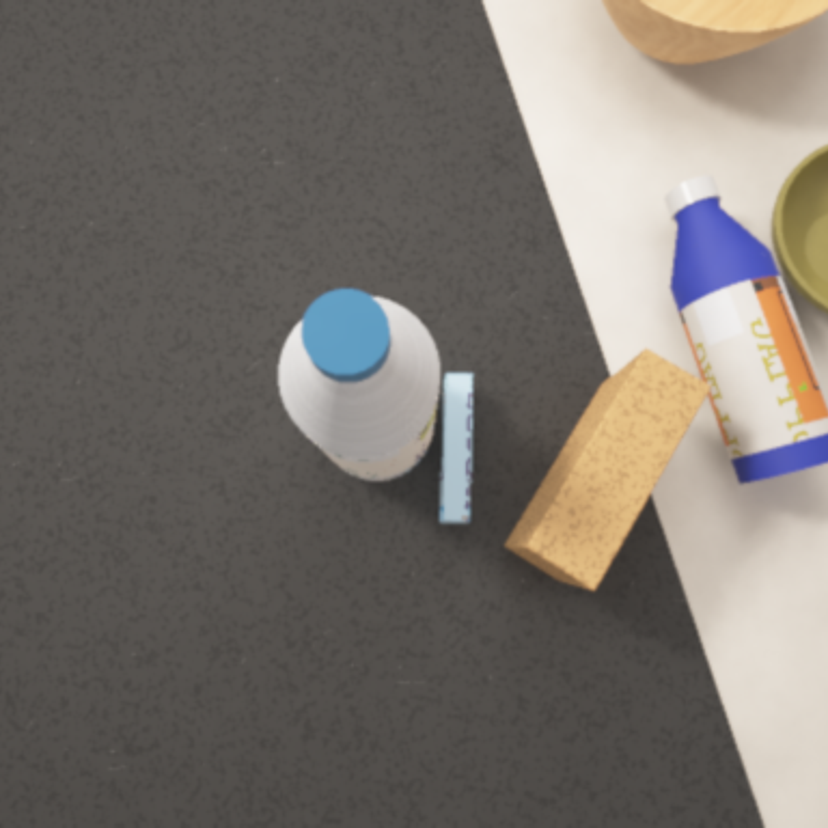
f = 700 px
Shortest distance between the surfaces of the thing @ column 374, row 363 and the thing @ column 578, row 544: 7 cm
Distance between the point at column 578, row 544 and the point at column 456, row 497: 8 cm
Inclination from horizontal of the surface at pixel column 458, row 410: 1°
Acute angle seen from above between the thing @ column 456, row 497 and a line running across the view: 88°
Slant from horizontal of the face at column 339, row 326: 0°
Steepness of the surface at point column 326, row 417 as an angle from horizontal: 62°
